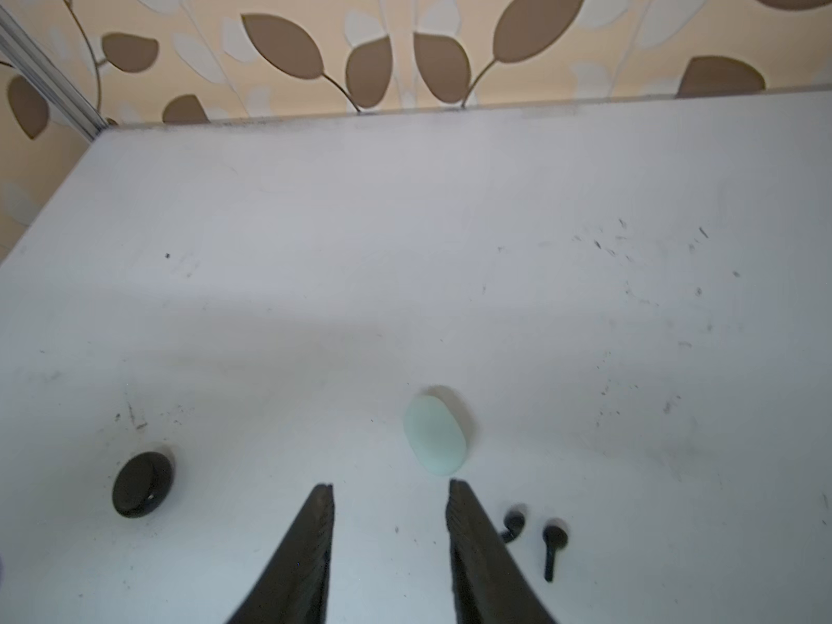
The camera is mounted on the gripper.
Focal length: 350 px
[request] how far forward must the claw go to be level with the closed black round case located at (143, 484)
A rough figure will do.
[reply] 14 centimetres
[request] Say whether the closed pale-mint oval plastic case located at (436, 434) is left of the gripper.
[reply] no
[request] what sideways move puts the gripper in line with the closed black round case located at (143, 484)? A rough figure will do.
[reply] left 21 centimetres
